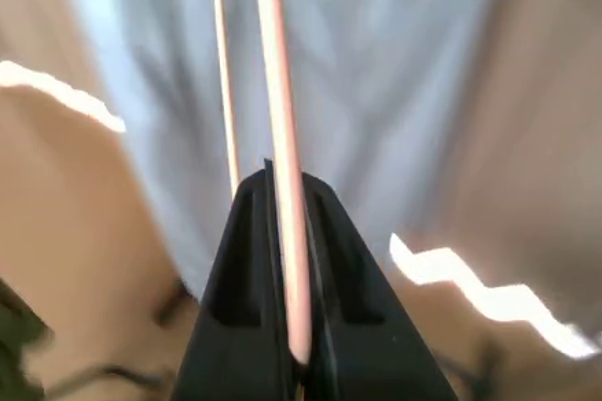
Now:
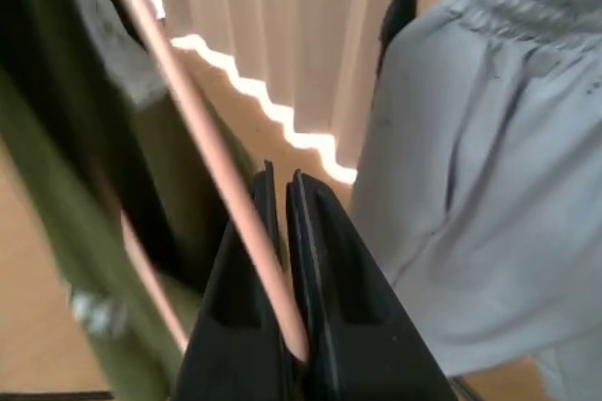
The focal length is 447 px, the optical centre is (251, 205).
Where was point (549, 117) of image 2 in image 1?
[187, 13]
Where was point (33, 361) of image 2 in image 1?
out of view
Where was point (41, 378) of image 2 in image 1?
out of view
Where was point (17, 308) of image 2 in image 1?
out of view
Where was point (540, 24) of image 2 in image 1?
out of view
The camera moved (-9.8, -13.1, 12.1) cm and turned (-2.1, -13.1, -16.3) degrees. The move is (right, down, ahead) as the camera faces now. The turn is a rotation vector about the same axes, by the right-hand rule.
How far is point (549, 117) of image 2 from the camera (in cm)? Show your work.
Same point in image 1: (187, 13)
Lens distortion: small
Corrected for the turn = (187, 13) rotated by (2.1, 13.1, 16.3) degrees = (348, -4)
Disparity in x = 348 − 549 = -201 px
Pixels from centre = 348 − 251 = 97 px
Depth = (focal length × move right − pixels from centre × move ahead) ÷ disparity = (447 × (-9.8) − 97 × 12.1) ÷ (-201) = (-4380.6 − 1173.7) ÷ (-201) = -5554.3 ÷ (-201) = 27.6 cm
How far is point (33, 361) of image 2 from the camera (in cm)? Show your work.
Same point in image 1: out of view, so can't triangulate
Depth ≈ 110.2 cm
